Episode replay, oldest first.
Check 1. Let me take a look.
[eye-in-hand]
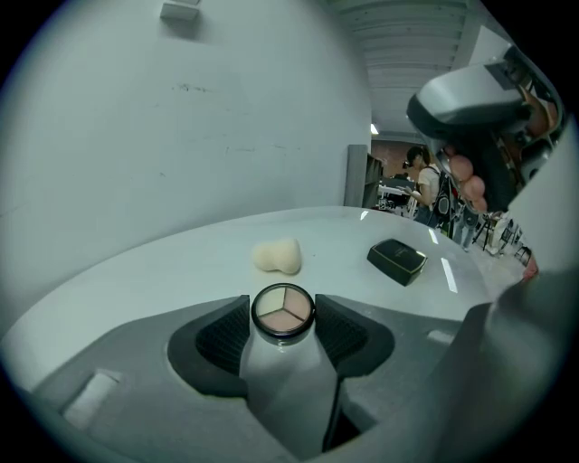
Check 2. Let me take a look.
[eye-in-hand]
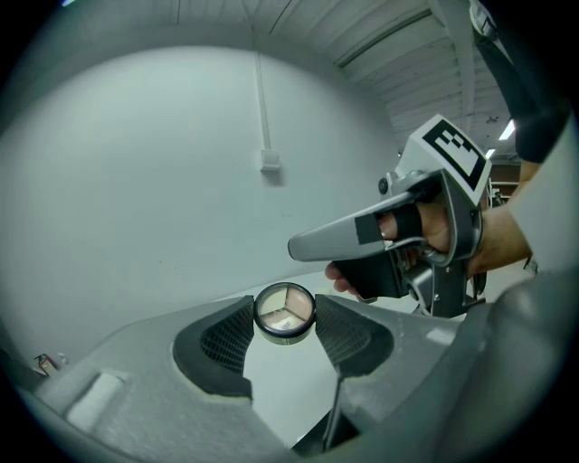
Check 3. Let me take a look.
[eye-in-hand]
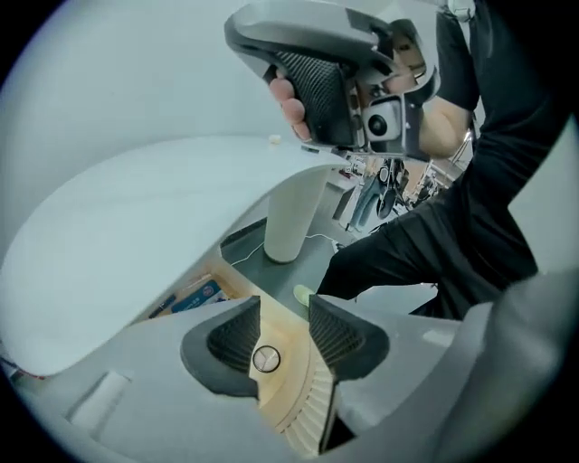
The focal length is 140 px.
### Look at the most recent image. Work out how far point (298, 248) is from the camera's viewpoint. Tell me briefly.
Maybe 89.5 cm.

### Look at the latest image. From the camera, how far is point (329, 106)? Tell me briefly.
8.6 cm.

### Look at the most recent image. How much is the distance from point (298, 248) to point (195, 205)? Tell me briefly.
About 80.6 cm apart.

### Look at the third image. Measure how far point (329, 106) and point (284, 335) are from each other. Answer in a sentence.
They're about 33.4 cm apart.

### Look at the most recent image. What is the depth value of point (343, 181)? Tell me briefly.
Estimated at 138.9 cm.

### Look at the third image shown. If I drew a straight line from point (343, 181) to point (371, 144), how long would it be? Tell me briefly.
About 146.8 cm, straight-line.

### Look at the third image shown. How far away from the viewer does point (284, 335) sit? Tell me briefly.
About 22.3 cm from the camera.

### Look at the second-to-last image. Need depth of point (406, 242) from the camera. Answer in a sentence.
I'd estimate 7.8 cm.

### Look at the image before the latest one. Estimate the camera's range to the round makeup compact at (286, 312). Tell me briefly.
Looks like 9.4 cm.

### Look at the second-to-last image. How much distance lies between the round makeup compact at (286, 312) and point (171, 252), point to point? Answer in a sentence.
It's about 57.6 cm.

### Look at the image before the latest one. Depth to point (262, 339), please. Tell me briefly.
Depth: 31.8 cm.

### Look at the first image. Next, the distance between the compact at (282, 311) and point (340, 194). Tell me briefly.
Looks like 93.8 cm.

